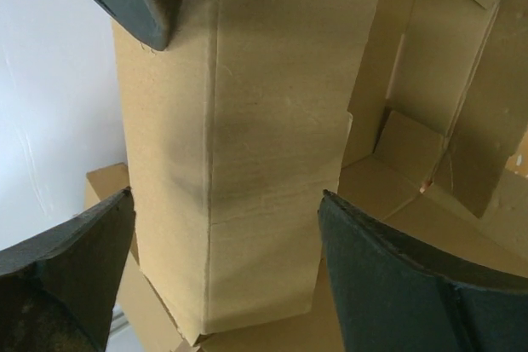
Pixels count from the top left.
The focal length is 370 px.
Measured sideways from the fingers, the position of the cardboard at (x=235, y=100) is 0.3 cm to the right.
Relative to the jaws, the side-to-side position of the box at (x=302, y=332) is 4.2 cm to the right.
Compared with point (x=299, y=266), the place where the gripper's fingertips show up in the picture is higher.
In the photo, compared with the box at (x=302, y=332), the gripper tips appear higher.
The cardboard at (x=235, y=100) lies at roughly 13.1 cm from the camera.
